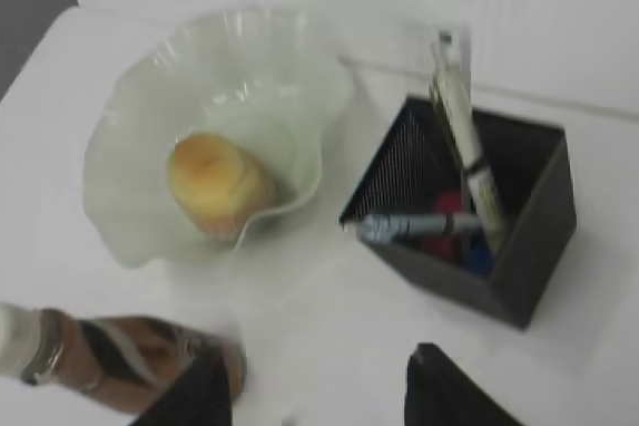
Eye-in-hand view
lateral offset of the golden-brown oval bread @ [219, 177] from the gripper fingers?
2.1 inches to the left.
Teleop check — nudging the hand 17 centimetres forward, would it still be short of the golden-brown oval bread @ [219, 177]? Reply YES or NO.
YES.
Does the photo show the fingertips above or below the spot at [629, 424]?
Above.
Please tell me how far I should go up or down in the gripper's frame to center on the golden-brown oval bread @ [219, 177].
1.0 inches down.
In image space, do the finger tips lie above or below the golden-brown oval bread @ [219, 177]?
Below.
